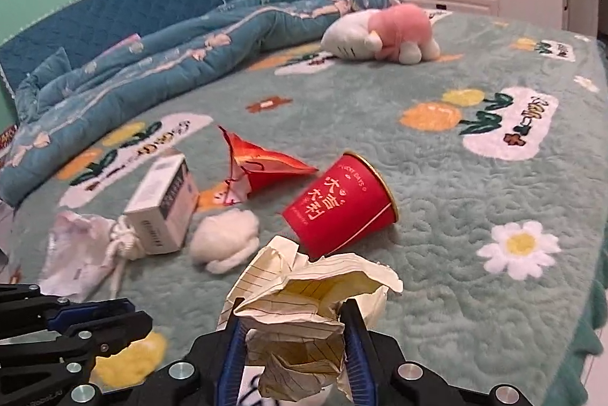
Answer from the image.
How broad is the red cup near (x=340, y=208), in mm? 81 mm
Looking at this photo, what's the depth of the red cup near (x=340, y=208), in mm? 257 mm
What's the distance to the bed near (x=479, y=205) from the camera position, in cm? 28.0 cm
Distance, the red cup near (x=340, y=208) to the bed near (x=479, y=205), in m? 0.144 m
